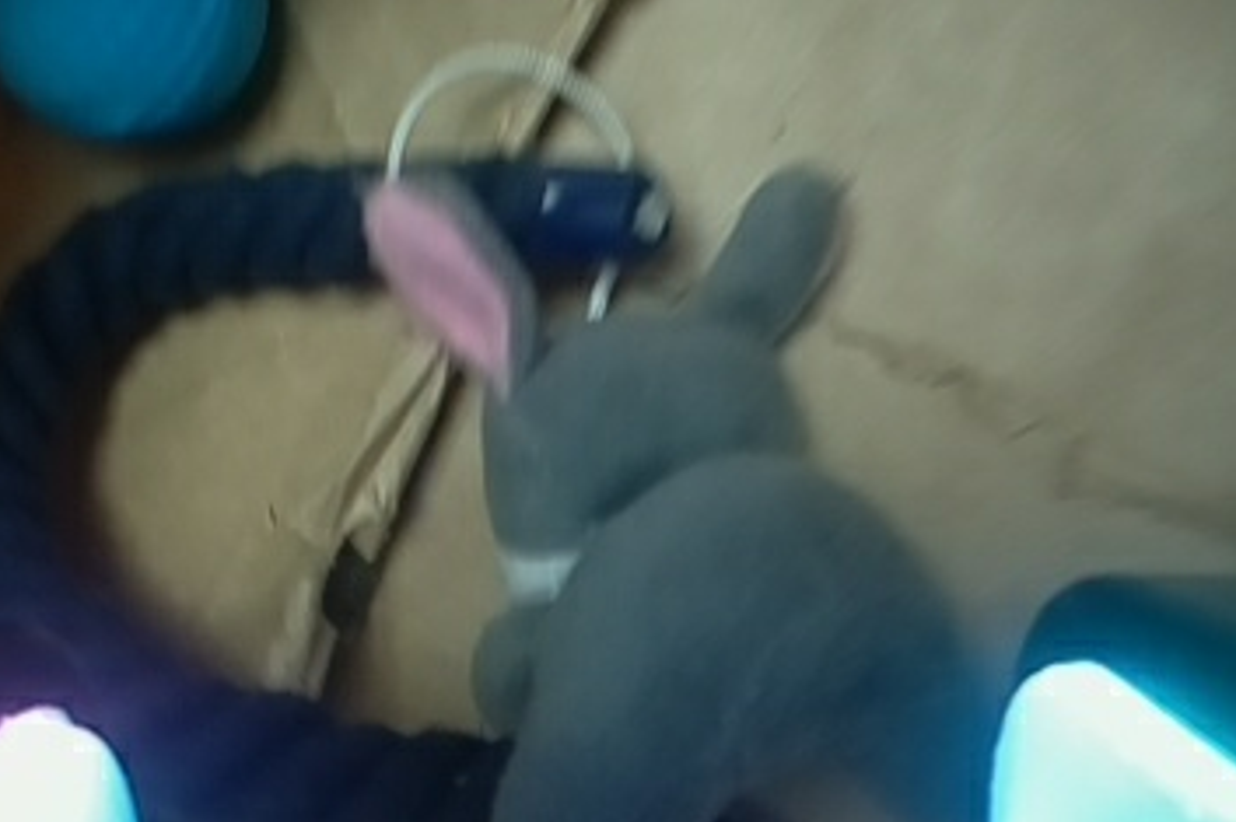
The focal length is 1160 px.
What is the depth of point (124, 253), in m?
0.16
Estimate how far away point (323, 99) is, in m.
0.17
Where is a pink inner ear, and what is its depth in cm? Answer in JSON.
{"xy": [453, 292], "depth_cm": 12.9}
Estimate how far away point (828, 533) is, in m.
0.11
